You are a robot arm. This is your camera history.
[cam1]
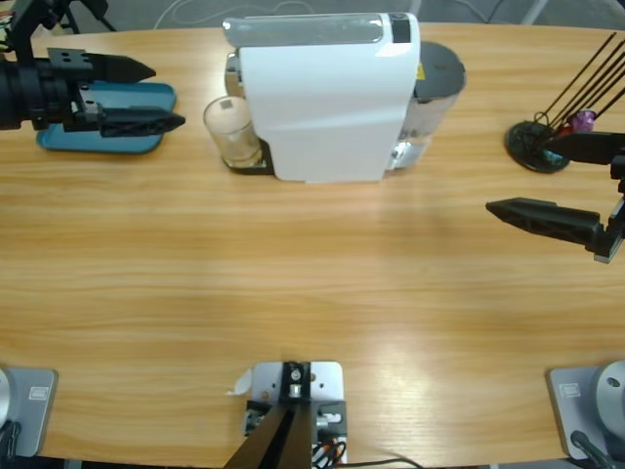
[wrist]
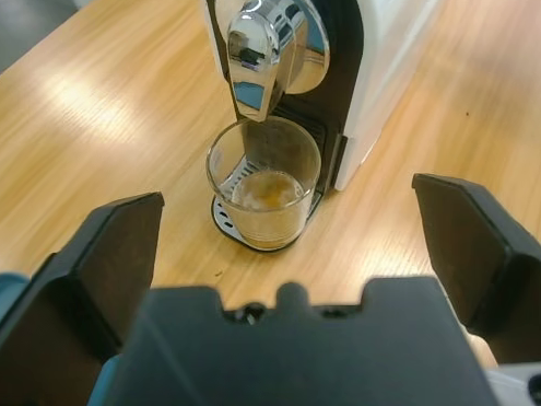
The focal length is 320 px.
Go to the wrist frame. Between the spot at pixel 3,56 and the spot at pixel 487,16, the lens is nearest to the spot at pixel 487,16.
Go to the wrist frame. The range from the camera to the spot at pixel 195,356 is 0.05 meters.
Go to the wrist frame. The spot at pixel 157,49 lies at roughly 0.41 meters from the camera.
